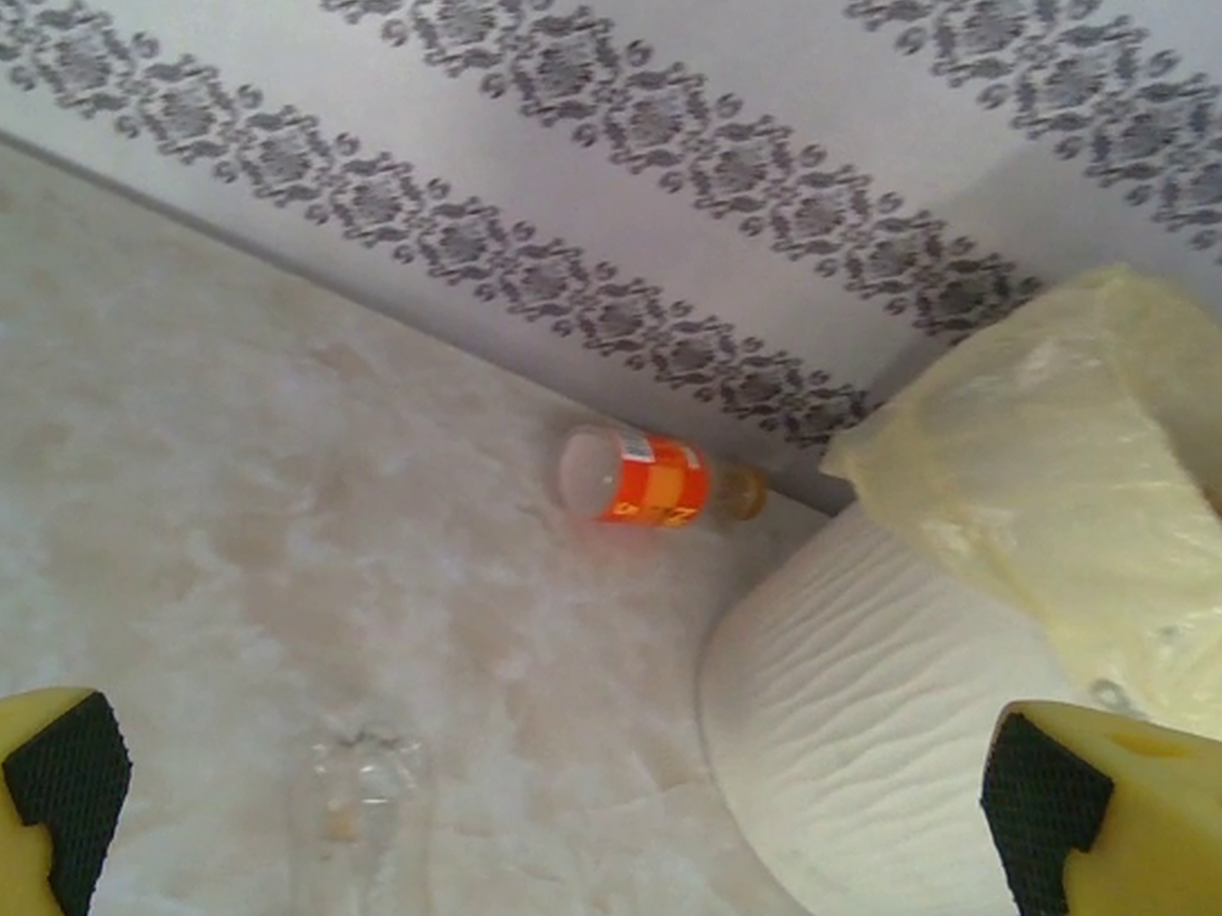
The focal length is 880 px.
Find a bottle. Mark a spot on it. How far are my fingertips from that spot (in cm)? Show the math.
Where the fingertips would meet: pixel (553, 739), depth ≈ 9.4 cm
Bottle: pixel (617, 476), depth ≈ 52.6 cm
Ahead = object depth − fingertip depth = 52.6 − 9.4 = 43.2 cm
Right of the fingertips ≈ 4.2 cm
Down from the fingertips ≈ 0.1 cm
Distance = √(ahead² + right² + down²) = √(43.2² + 4.2² + 0.1²) = 43.4 cm
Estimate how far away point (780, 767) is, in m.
0.453
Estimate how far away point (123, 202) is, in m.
0.541
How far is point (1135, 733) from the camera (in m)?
0.082
